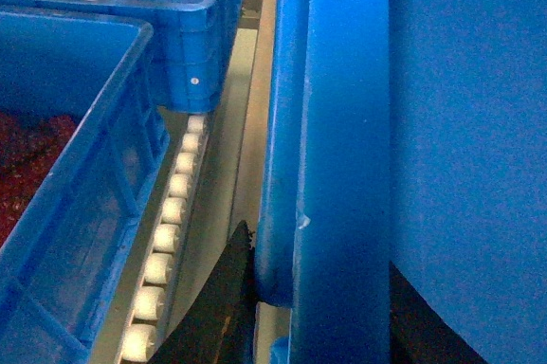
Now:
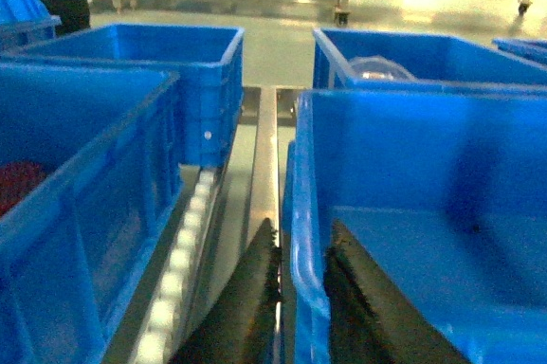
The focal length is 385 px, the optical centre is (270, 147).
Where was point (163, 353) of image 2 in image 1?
[146, 348]
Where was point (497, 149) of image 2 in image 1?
hidden
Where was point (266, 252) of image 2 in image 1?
on the gripper
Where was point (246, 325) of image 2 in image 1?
on the gripper
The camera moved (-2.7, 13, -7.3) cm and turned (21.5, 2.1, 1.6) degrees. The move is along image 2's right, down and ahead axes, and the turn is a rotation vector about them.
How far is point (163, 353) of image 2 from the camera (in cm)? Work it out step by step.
Match in image 1: (146, 348)
Lens distortion: small
Without the rotation = (146, 348) rotated by (-21.5, -2.1, -1.6) degrees = (92, 603)
Parallax in y = 603 - 353 = 250 px
Pixels from centre = 603 - 147 = 456 px
Depth = (focal length * move down - pixels from centre * move ahead) / parallax = (385 * 13 - 456 * (-7.3)) / 250 = (5005 - (-3328.8)) / 250 = 8333.8 / 250 = 33.3 cm
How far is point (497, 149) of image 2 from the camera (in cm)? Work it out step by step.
Match in image 1: hidden, so can't triangulate
Estimated depth ~ 49.0 cm
